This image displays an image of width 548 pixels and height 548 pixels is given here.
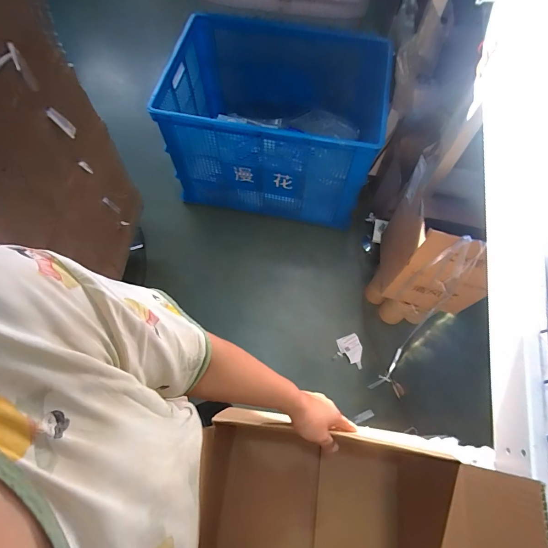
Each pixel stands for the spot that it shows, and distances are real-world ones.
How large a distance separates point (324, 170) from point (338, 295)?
486mm

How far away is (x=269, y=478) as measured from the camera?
702mm

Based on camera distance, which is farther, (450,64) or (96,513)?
(450,64)

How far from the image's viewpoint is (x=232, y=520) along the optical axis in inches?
25.94

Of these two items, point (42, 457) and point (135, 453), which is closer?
point (42, 457)

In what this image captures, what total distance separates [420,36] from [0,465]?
1.228 m

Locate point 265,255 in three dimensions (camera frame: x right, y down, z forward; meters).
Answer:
(-0.034, -0.079, 1.458)

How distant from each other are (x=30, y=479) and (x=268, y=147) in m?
1.152

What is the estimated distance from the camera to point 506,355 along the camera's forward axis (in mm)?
499

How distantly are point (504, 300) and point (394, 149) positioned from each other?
3.004 feet

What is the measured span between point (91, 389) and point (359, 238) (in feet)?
4.555

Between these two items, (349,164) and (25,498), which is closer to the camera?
(25,498)

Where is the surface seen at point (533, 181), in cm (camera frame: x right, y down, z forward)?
(55.5, -19.8, 72.7)

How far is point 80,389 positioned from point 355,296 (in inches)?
48.56

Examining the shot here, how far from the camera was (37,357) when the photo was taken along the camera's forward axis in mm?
171

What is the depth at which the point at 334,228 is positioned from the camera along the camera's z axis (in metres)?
1.467

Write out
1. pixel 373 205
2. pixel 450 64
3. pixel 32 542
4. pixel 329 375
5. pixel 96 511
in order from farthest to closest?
pixel 373 205, pixel 329 375, pixel 450 64, pixel 96 511, pixel 32 542

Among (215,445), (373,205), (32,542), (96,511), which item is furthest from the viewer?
(373,205)

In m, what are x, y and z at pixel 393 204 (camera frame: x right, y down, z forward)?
(0.454, -0.266, 1.285)

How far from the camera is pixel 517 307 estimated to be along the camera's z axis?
53.4 cm

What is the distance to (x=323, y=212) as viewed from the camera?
4.629ft

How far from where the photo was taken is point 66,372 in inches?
7.15

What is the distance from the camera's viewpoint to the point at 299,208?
4.650ft
